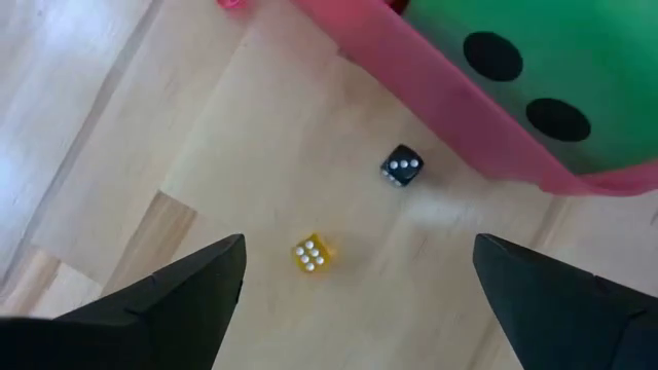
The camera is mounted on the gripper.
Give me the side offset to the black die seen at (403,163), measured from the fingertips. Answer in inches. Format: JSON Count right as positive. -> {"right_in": 0.8}
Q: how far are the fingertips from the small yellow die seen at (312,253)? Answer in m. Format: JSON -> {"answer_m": 0.034}
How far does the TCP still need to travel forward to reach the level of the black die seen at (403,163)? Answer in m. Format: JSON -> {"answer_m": 0.037}
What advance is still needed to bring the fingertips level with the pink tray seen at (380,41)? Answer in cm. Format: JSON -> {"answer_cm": 2.6}
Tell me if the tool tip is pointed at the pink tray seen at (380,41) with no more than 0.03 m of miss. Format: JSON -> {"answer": false}
